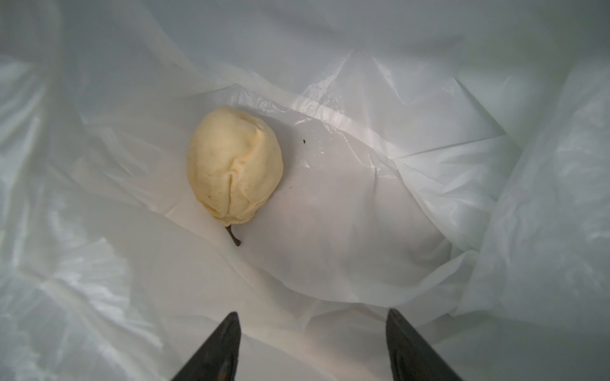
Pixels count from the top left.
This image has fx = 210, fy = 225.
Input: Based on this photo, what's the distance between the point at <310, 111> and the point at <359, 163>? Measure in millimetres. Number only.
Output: 66
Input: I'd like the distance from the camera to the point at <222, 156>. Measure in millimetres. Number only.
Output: 147
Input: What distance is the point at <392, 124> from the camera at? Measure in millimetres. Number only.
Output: 195
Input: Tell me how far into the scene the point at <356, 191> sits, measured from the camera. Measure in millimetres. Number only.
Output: 189
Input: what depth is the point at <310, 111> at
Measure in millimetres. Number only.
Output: 207
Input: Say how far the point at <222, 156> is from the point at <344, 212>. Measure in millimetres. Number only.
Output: 106
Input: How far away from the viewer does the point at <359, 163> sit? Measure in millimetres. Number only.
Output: 193
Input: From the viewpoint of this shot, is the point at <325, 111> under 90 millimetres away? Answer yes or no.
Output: no
